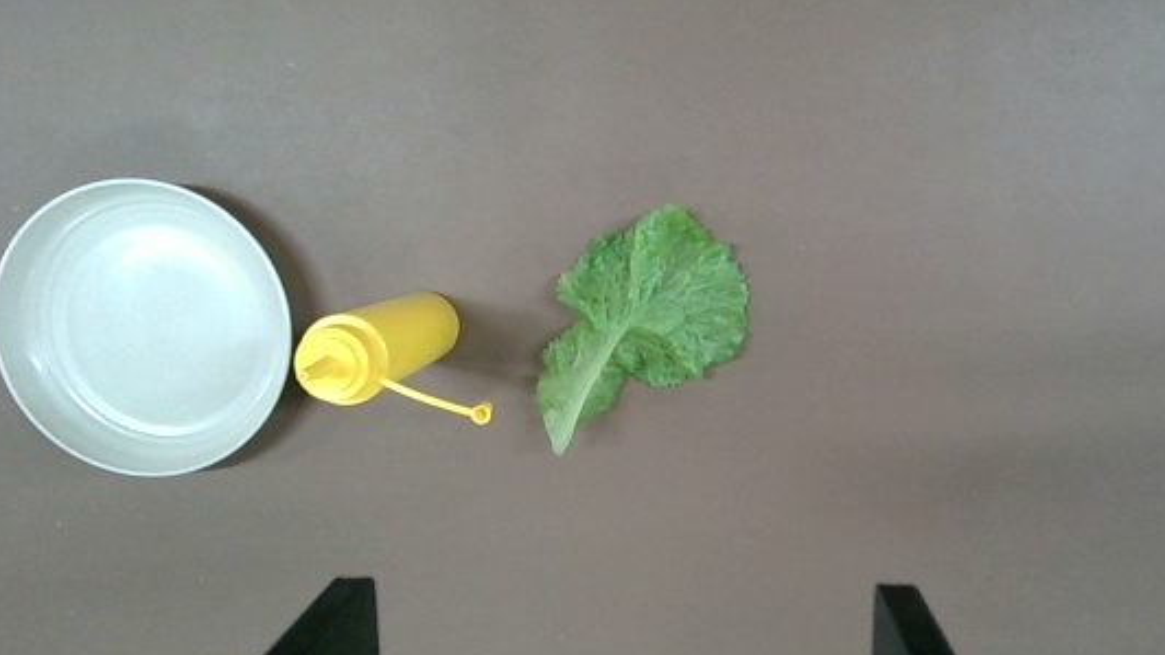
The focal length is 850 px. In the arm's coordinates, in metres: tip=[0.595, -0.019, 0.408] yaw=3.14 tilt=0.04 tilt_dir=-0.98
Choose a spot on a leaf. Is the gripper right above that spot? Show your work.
Leaf: at (655, 292)
Spot straight below the gripper: (681, 338)
Gap right in the image ≈ -0.017 m
Gap up in the image ≈ 0.031 m
Image right, in the arm's axes = (cos(yaw), sin(yaw)) = (cos(3.14), sin(3.14)) = (-1.000, 0.002)
Image up, in the arm's axes = (-sin(yaw), cos(yaw)) = (-0.002, -1.000)
Move = gap right × image right + gap up × image up = -0.017 × (-1.000, 0.002) + 0.031 × (-0.002, -1.000) = (0.017, -0.031) m
Target = tip + move = (0.595, -0.019) + (0.017, -0.031) = (0.612, -0.050) m
Length of the move = √(0.017² + (-0.031)²) = 0.035 m
Lined up (within 0.02 m)? 0.035 ≥ 0.02, so no
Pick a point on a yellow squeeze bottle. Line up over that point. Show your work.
Yellow squeeze bottle: at (355, 355)
Spot straight below the gripper: (681, 338)
Gap right in the image ≈ -0.161 m
Gap up in the image ≈ 0.011 m
Image right, in the arm's axes = (cos(yaw), sin(yaw)) = (cos(3.14), sin(3.14)) = (-1.000, 0.002)
Image up, in the arm's axes = (-sin(yaw), cos(yaw)) = (-0.002, -1.000)
Move = gap right × image right + gap up × image up = -0.161 × (-1.000, 0.002) + 0.011 × (-0.002, -1.000) = (0.161, -0.011) m
Target = tip + move = (0.595, -0.019) + (0.161, -0.011) = (0.756, -0.030) m
Length of the move = √(0.161² + (-0.011)²) = 0.161 m
Lined up before the move (within 0.02 m)? 0.161 ≥ 0.02, so no
